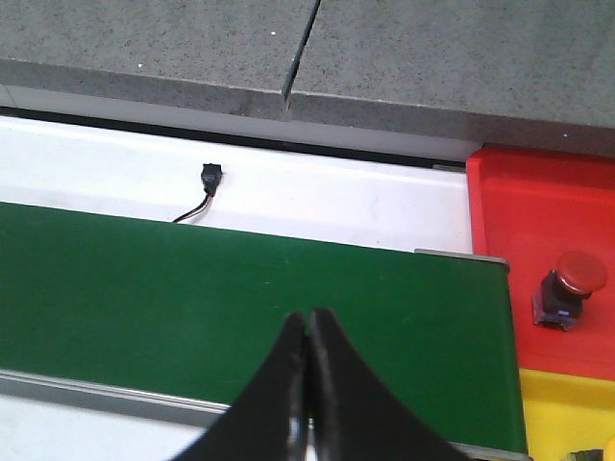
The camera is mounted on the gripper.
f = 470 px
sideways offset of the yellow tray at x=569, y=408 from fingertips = right 21 centimetres
